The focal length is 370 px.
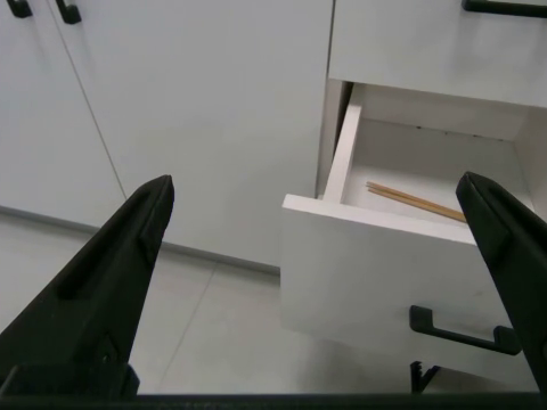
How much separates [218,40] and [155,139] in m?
0.217

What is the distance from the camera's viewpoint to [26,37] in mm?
582

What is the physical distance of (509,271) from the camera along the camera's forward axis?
0.100m

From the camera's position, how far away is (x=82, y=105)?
637 millimetres

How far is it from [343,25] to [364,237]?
0.893 ft

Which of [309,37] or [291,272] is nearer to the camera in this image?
[291,272]

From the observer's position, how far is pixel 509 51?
0.410 metres

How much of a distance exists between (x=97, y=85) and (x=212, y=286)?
47.1 cm

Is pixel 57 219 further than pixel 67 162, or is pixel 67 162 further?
pixel 57 219

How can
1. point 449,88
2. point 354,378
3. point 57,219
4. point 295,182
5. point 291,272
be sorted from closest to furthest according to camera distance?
1. point 291,272
2. point 449,88
3. point 295,182
4. point 354,378
5. point 57,219

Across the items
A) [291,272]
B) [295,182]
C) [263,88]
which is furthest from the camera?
[295,182]

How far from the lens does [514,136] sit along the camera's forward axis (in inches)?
26.18

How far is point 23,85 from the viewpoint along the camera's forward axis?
648mm

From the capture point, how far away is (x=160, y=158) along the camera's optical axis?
66.6 cm

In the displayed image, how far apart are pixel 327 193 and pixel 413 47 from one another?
8.23 inches

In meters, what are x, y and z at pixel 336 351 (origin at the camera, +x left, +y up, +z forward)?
(-0.128, -0.298, 0.749)

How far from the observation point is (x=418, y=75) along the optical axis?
1.491 feet

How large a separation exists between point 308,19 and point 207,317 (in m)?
0.615

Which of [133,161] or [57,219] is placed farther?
[57,219]

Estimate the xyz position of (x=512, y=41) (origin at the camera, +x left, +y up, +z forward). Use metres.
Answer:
(-0.265, 0.182, 0.404)

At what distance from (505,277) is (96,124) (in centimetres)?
68.5

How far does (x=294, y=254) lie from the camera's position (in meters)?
0.351

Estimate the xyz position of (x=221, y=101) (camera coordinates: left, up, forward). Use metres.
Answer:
(0.076, 0.151, 0.556)
